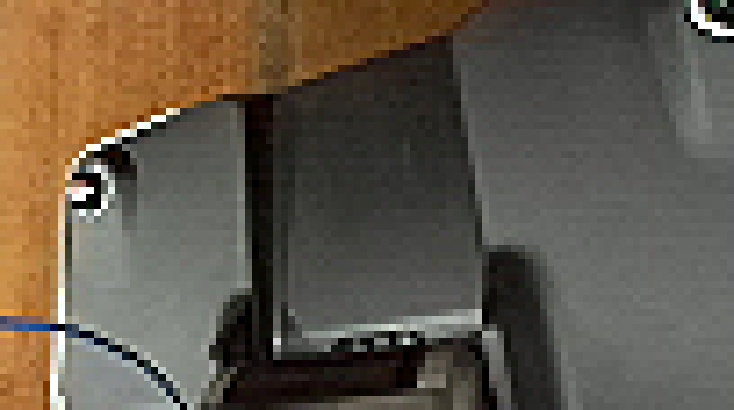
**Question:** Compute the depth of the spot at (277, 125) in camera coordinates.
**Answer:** 59.0 centimetres

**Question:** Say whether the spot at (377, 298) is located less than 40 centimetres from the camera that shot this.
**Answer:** No

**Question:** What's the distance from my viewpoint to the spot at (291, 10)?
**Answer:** 86.6 centimetres

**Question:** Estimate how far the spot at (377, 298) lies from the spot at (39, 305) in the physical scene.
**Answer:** 73.4 centimetres

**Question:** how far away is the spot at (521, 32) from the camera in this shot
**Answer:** 45.8 centimetres

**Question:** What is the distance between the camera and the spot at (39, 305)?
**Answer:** 99.6 centimetres

